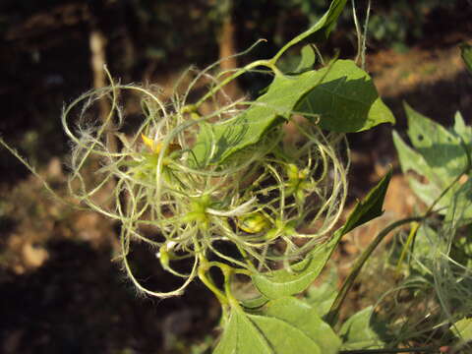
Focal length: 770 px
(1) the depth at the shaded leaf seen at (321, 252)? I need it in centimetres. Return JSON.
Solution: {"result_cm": 18.4}
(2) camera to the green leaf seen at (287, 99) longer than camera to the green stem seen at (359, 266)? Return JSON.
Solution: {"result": false}
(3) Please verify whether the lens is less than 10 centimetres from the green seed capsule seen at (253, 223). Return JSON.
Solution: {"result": false}
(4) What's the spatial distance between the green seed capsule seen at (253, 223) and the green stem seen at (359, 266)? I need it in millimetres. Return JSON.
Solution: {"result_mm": 33}
